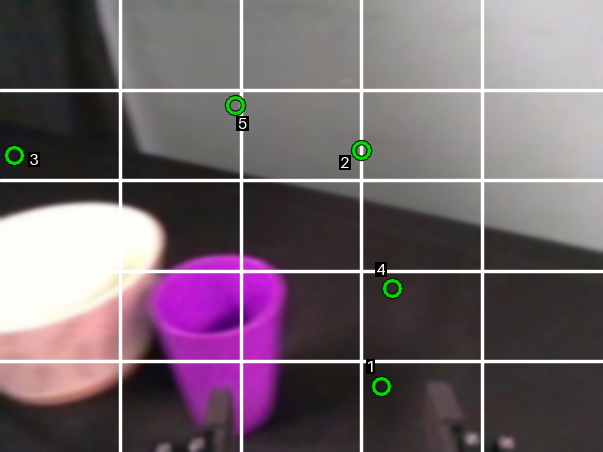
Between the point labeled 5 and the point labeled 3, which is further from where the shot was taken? the point labeled 5
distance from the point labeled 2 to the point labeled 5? around 9.9 in
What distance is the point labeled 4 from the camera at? around 14.5 in
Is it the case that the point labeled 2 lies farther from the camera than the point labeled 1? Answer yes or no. yes
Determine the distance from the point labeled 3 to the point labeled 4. around 21.0 in
